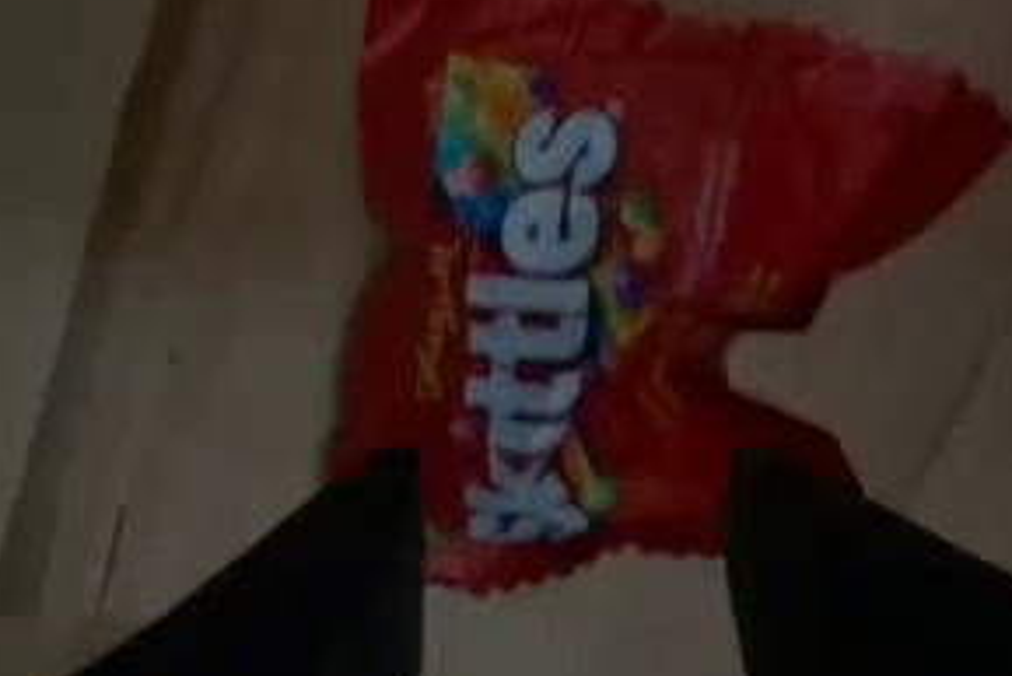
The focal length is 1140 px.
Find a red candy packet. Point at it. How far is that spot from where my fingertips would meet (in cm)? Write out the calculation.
Where the fingertips would meet: pixel (588, 503), depth ≈ 11.0 cm
Red candy packet: pixel (642, 166), depth ≈ 12.3 cm
Ahead = object depth - fingertip depth = 12.3 - 11.0 = 1.3 cm
Right of the fingertips ≈ 0.7 cm
Down from the fingertips ≈ -3.4 cm
Straight-line distance = √(ahead² + right² + down²) = √(1.3² + 0.7² + (-3.4)²) = 3.7 cm
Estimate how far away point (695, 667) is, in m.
0.199
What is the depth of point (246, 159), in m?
0.131
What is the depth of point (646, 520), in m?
0.132
